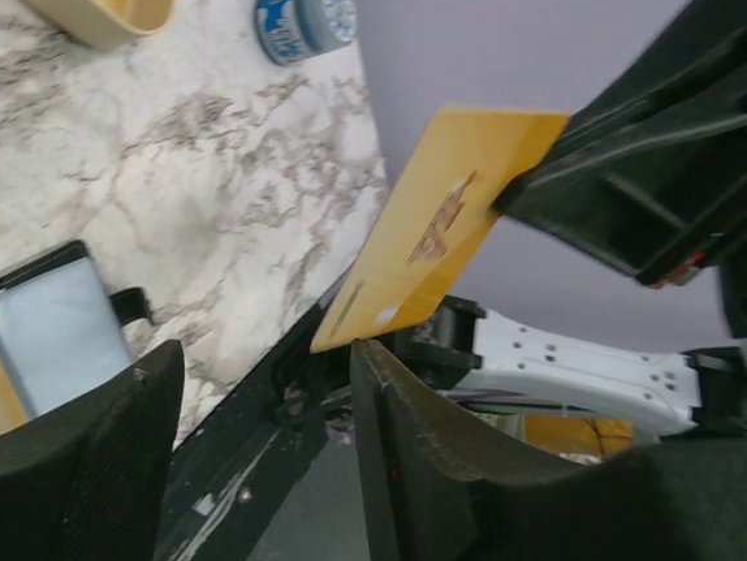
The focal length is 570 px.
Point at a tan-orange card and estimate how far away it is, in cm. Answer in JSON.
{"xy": [482, 143], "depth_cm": 14.4}
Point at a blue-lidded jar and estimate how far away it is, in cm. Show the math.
Position in the image: (306, 13)
Opposite edges: (258, 33), (353, 1)
Size in pixels = √((353 - 258)² + (33 - 1)²) = 100 px
Actual size ≈ 9.0 cm
Distance = focal length · actual size / size in pixels = 570 · 9.0 / 100 = 51.3 cm
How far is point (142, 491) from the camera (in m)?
0.103
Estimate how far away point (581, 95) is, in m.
0.634
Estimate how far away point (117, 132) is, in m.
0.359
